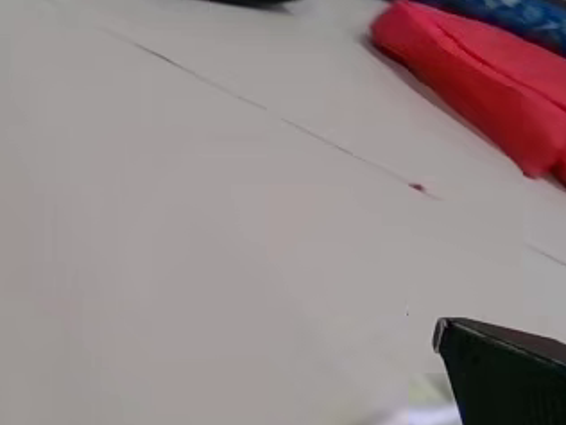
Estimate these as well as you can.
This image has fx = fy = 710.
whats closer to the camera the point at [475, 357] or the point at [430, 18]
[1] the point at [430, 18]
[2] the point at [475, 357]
[2] the point at [475, 357]
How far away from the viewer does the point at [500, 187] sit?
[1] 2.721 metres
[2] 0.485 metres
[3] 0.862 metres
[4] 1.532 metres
[2] 0.485 metres
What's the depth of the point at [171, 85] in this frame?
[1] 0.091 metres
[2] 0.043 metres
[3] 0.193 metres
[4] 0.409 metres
[4] 0.409 metres
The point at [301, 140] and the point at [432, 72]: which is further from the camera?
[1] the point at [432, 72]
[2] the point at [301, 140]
[1] the point at [432, 72]
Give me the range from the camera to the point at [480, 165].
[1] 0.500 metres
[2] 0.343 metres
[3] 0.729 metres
[1] 0.500 metres
